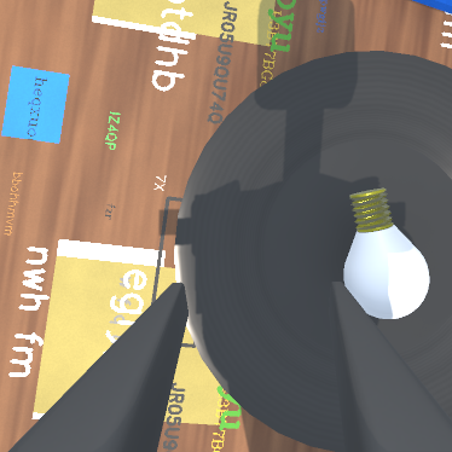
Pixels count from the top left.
left/right distance from the fingertips to the plate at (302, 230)
Give it in inches. Digits only. Count right as positive.
Answer:
+0.6
Give the lateral move that would center the gripper on the bulb. Give it in inches. Digits only. Use signs: + is right.
Answer:
+1.9
Which of pixel (214, 193) and pixel (113, 276) sits nearer to my fingertips?
Answer:
pixel (214, 193)
